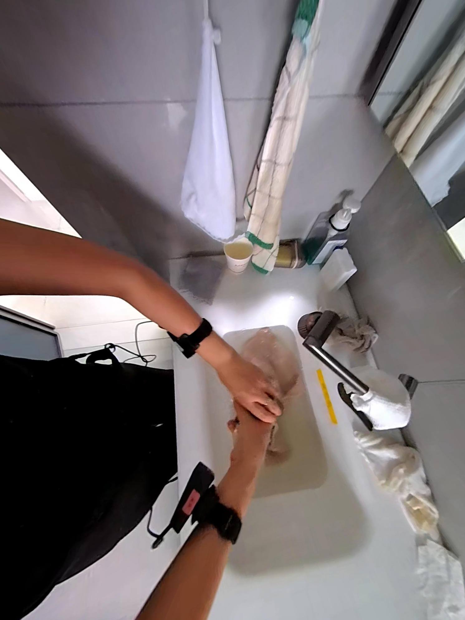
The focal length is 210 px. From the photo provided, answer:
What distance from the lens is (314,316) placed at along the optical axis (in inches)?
14.61

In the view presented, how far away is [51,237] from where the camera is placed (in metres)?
0.228

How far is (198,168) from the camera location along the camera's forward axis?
0.333m

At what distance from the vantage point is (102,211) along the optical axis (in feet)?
1.483

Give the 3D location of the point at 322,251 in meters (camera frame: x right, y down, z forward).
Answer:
(0.226, -0.146, 0.537)

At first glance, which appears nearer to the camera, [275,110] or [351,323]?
[275,110]

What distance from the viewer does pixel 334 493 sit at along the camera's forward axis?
444mm

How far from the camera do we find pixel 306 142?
1.181 ft

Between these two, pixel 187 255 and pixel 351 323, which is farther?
pixel 187 255

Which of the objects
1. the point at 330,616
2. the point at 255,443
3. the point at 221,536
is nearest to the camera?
the point at 221,536

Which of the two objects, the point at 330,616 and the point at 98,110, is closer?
the point at 98,110

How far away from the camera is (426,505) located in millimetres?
396

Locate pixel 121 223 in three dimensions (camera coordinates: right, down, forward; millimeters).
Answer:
(-252, -198, 489)

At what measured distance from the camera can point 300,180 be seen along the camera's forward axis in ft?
1.412

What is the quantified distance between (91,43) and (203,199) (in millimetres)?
219

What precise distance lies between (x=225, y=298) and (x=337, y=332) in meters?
0.306

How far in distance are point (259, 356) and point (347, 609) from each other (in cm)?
48.2

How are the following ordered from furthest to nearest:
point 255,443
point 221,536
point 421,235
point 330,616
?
point 421,235 > point 330,616 > point 255,443 > point 221,536

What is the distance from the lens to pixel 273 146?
310mm

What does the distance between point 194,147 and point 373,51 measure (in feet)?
0.823

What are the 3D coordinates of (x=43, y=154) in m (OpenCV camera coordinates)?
(-0.288, -0.238, 0.328)

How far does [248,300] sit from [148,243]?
0.305 meters

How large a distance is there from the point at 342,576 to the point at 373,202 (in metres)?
0.768
